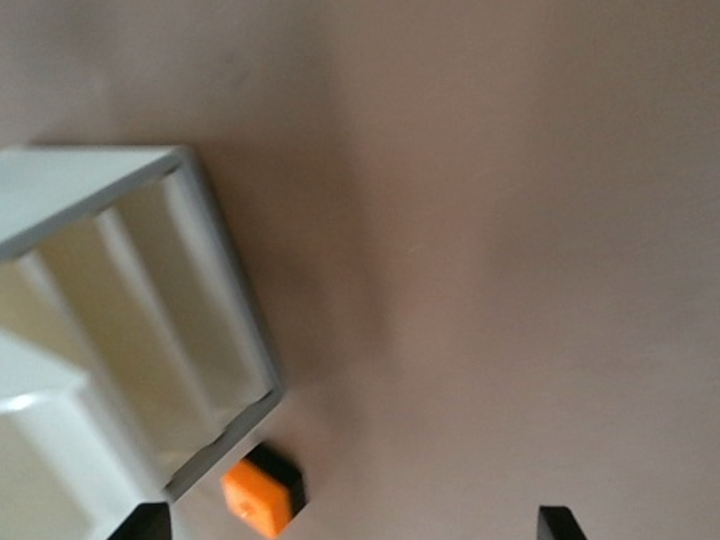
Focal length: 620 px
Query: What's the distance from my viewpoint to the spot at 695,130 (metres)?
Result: 0.278
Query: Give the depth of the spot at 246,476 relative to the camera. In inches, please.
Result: 29.1
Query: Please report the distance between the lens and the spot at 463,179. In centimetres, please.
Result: 37.5
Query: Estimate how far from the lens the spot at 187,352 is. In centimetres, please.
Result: 57.7
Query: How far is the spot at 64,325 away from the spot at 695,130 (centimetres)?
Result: 43.7
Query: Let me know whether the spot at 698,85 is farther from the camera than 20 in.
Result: no
